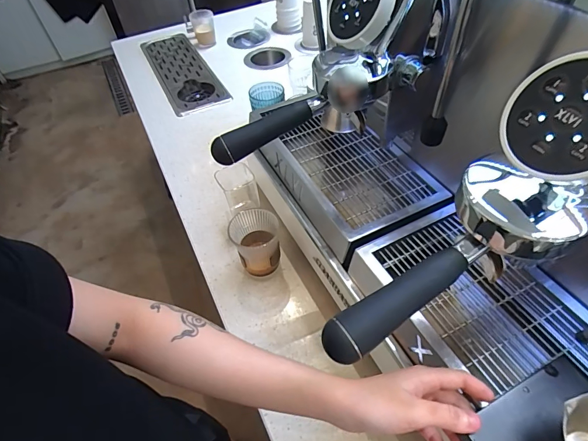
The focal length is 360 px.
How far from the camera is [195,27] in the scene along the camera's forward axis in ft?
4.000

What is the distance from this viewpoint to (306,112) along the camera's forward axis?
43.5 centimetres

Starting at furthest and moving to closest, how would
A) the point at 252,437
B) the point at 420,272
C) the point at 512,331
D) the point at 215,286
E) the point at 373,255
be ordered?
the point at 252,437 → the point at 215,286 → the point at 373,255 → the point at 512,331 → the point at 420,272

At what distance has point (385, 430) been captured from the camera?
0.989 feet

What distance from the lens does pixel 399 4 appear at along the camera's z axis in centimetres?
39.2

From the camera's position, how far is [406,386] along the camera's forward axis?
1.038ft

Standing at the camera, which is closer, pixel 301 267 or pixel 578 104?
pixel 578 104

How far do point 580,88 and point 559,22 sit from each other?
20.1 centimetres

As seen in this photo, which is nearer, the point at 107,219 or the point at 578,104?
the point at 578,104

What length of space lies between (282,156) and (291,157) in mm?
18

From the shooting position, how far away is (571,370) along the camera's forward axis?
334mm

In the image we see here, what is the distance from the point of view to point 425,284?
277 millimetres

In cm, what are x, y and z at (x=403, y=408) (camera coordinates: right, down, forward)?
(9.0, 15.6, 30.1)

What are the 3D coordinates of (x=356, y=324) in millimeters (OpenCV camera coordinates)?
(46, 76, 267)

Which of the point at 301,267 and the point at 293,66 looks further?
the point at 293,66

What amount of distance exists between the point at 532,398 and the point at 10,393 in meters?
0.391

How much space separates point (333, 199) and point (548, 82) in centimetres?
31.6

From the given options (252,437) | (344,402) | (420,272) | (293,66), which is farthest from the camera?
(252,437)

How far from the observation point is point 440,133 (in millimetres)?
391

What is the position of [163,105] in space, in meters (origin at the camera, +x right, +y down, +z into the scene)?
(-0.365, -0.323, 1.023)

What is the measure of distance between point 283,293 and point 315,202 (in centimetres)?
17.4

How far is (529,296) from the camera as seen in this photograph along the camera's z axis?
0.406m

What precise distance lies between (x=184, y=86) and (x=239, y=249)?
0.744 m
